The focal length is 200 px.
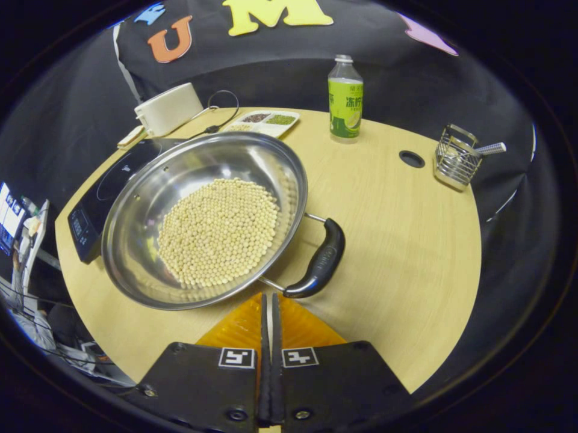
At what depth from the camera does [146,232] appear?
8.85 inches

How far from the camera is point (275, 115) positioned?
450 millimetres

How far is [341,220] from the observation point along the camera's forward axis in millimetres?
252

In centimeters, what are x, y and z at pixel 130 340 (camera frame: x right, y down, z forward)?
(-22.6, 21.0, 14.8)

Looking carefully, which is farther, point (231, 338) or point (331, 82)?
point (331, 82)

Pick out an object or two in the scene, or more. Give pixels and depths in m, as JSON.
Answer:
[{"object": "round light-wood table", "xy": [409, 240], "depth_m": 0.221}, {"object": "black induction cooktop", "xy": [106, 183], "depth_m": 0.297}, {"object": "shallow stainless-steel pot", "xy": [205, 220], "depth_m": 0.245}]

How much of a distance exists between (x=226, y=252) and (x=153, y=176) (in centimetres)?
19.0

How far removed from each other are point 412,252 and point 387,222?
2.31 inches

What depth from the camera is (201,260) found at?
21.1cm

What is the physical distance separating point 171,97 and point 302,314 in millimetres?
723

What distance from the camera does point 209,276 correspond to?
198 millimetres

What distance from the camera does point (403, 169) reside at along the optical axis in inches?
11.93

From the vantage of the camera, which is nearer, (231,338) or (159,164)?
(231,338)

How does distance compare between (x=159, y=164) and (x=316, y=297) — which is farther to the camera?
(x=159, y=164)

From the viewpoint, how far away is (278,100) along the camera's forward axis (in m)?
0.558

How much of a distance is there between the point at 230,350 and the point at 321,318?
144 mm

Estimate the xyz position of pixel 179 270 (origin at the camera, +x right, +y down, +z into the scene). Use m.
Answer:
(-0.135, 0.077, 0.201)

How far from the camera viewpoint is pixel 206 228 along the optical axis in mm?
238
